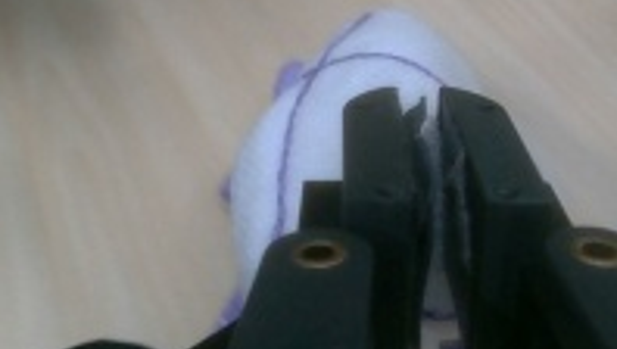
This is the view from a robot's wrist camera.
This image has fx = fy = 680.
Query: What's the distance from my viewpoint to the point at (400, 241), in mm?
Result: 77mm
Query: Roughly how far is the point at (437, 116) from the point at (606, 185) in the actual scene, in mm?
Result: 108mm
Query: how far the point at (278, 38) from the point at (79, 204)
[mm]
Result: 89mm
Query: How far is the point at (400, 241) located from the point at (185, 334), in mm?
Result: 137mm
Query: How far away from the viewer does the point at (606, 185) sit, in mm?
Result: 189mm
